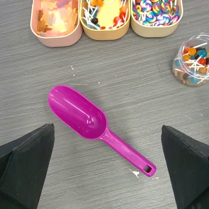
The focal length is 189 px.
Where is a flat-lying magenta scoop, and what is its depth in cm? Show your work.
Position in the image: (78, 113)
Endpoints: (50, 90), (154, 173)
Size in the image = sqrt((154 - 50)**2 + (173 - 90)**2) = 133 px
True size ~ 23.2 cm
Distance = focal length * true size / size in the image = 189 * 23.2 / 133 = 33.0 cm
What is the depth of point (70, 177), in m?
0.347
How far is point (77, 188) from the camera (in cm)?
34.2
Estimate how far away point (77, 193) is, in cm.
34.0
